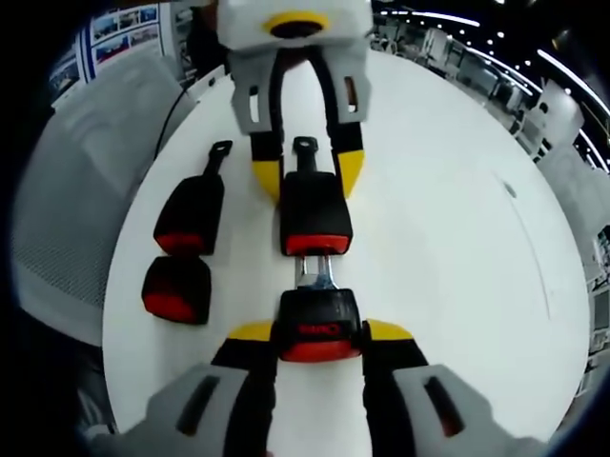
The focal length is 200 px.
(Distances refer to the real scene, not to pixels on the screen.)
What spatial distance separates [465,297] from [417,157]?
0.641 feet

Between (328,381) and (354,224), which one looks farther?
(354,224)

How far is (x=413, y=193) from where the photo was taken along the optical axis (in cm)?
20.5

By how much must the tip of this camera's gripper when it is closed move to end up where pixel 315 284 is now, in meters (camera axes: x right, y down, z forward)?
(-0.001, -0.027, 0.010)

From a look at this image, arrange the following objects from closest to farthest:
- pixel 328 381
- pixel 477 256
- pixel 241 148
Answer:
pixel 328 381 → pixel 477 256 → pixel 241 148

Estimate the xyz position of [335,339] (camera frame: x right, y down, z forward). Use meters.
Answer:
(0.014, 0.061, 0.103)

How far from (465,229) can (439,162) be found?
0.119 metres

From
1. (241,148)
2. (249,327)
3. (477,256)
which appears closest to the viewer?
(249,327)

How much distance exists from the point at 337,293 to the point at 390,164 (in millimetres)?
182

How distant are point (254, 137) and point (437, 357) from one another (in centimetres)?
22.7

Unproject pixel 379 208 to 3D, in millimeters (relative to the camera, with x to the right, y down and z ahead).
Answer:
(68, -25, 190)

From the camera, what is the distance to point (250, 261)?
0.506 feet

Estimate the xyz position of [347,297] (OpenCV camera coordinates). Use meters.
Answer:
(0.023, 0.040, 0.120)

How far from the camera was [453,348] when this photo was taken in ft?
0.404

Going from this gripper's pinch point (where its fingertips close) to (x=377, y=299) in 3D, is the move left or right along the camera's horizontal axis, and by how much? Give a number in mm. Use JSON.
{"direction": "right", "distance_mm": 48}

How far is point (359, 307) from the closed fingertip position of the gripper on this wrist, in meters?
0.037

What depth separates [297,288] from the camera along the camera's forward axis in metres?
0.135

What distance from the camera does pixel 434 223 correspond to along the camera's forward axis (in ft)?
0.613

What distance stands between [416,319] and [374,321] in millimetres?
65

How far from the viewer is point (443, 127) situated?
0.323 metres

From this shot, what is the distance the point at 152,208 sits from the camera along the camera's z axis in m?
0.172

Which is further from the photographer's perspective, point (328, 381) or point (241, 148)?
point (241, 148)

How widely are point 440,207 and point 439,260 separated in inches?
2.81

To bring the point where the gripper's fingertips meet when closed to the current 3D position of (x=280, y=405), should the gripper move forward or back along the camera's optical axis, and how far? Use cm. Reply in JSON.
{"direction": "back", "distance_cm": 2.4}

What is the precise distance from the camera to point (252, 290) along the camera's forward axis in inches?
5.63

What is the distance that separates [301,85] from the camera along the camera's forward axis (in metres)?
0.352

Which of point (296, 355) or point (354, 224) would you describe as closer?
point (296, 355)
